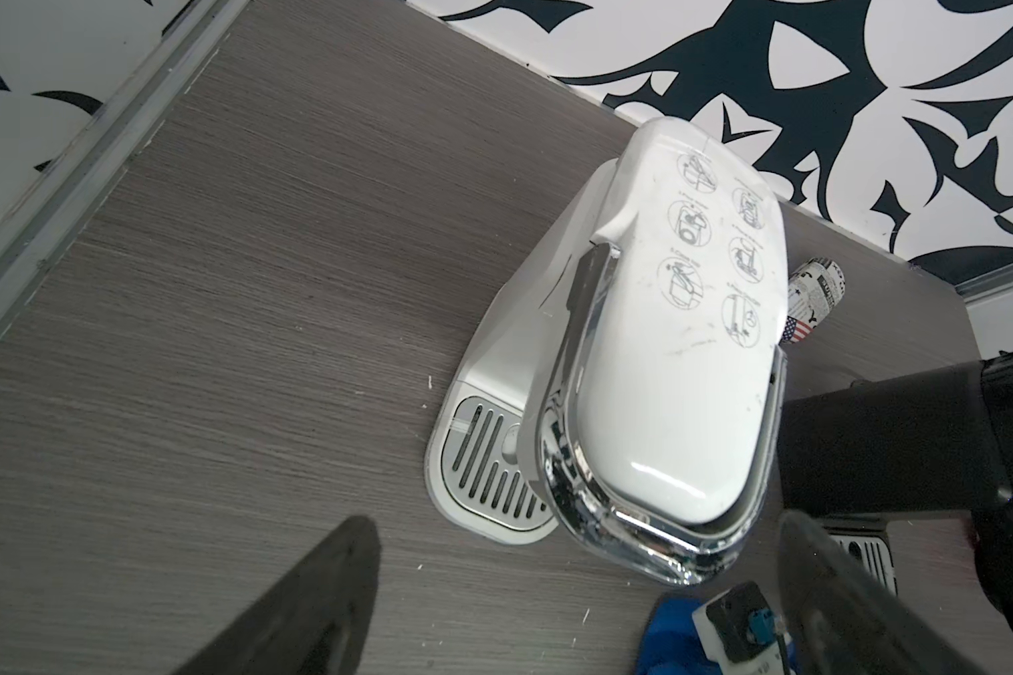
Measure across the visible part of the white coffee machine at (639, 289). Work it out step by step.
Physical size ~ 18.5 cm
Endpoints: (579, 539), (681, 119)
Apparent size = sqrt((681 - 579)**2 + (539 - 119)**2) = 432 px
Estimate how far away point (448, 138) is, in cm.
45.7
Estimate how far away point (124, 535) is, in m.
0.26
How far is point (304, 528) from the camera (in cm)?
29.1
